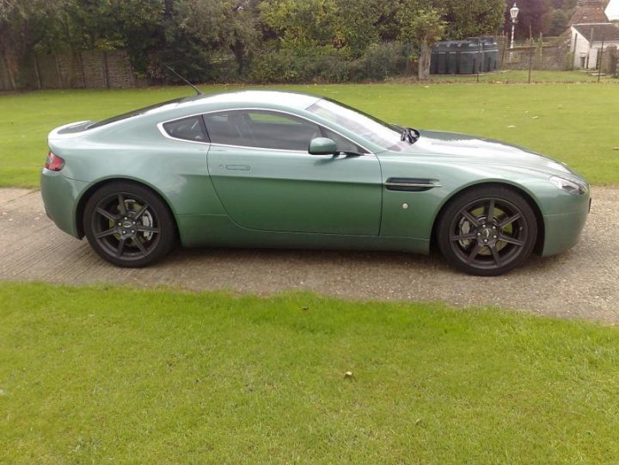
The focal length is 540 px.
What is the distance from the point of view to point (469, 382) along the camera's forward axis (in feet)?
9.42

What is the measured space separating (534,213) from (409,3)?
87.8 feet

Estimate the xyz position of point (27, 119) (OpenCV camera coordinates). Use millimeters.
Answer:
(-7920, -3180, 15148)

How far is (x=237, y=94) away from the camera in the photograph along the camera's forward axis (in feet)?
15.4

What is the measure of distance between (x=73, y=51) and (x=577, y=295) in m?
28.8

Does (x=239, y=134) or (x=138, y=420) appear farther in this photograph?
(x=239, y=134)

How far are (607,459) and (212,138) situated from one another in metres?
3.34

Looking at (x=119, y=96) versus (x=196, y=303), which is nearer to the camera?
(x=196, y=303)

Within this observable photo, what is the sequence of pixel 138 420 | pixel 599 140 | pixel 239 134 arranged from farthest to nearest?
1. pixel 599 140
2. pixel 239 134
3. pixel 138 420

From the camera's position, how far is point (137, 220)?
4.43 meters

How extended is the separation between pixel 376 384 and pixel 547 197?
2066mm

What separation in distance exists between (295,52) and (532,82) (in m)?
11.4

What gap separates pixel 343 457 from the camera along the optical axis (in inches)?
94.9

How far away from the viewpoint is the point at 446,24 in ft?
90.1

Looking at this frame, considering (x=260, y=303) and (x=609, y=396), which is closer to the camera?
(x=609, y=396)

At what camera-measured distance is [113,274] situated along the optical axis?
4.41 metres

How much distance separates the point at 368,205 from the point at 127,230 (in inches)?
78.5

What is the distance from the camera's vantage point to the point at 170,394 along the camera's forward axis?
2.84m

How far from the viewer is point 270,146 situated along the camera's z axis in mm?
4238

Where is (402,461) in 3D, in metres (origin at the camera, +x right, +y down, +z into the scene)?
(0.41, 1.01, 2.38)

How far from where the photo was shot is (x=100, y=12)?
24.8m

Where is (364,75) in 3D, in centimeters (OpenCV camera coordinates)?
(263, -757, 2597)

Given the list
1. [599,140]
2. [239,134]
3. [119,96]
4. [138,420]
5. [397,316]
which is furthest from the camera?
[119,96]
